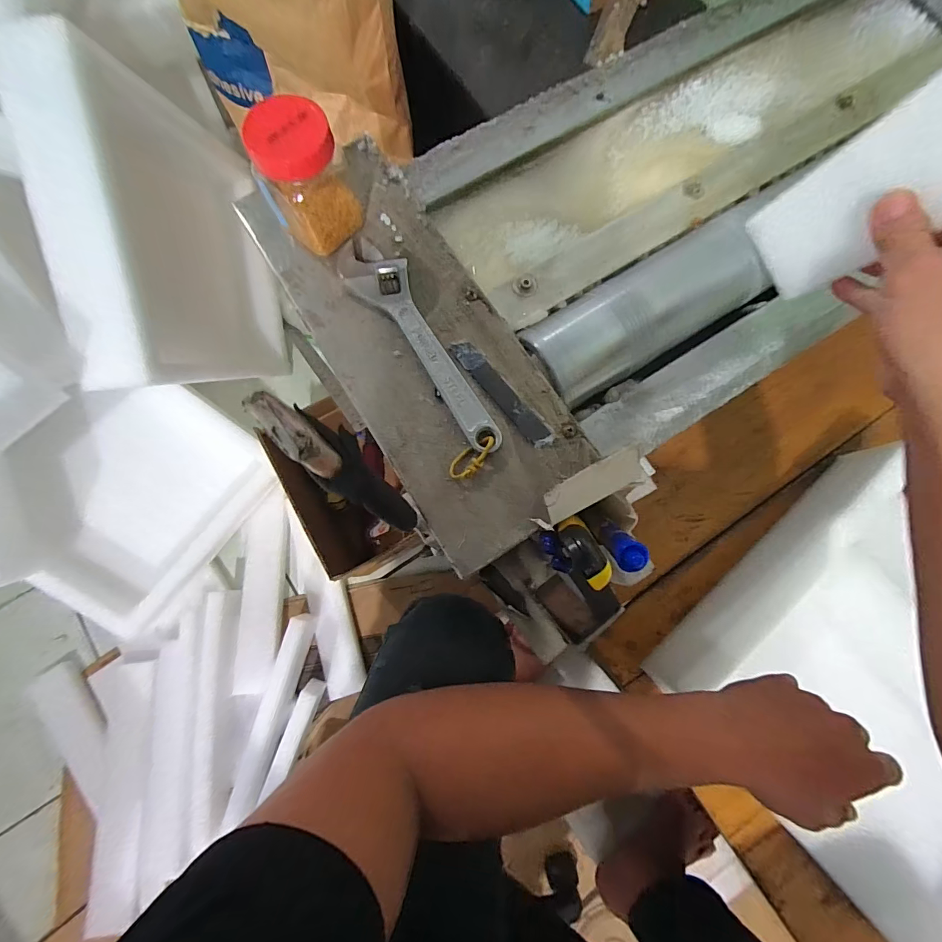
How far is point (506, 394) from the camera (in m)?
0.30
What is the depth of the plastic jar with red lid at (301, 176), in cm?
29.0
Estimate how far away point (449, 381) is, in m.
0.29
